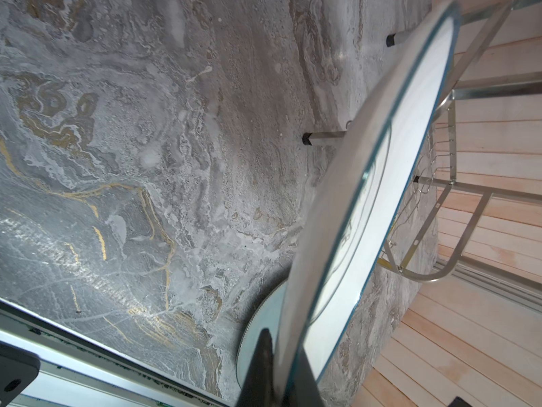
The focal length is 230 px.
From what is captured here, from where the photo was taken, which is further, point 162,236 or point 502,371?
point 502,371

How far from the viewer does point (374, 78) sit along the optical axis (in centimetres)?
38.1

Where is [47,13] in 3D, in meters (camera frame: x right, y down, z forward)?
(-0.153, -0.122, 0.165)

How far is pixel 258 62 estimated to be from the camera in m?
0.259

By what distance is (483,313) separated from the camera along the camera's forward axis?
72.4cm

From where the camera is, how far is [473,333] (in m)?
0.702

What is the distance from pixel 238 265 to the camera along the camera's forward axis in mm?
307

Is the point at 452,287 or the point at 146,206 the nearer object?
the point at 146,206

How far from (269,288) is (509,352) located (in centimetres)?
81.8

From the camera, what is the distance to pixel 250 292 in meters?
0.331

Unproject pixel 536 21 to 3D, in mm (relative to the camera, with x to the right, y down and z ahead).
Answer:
(442, -283, 374)

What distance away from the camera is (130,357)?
0.827 ft

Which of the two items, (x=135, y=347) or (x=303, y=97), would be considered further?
(x=303, y=97)

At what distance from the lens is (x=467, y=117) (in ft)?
1.716

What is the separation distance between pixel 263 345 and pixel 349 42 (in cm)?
38.0

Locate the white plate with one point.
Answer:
(392,169)

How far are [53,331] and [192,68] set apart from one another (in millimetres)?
257

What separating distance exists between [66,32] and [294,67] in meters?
0.215
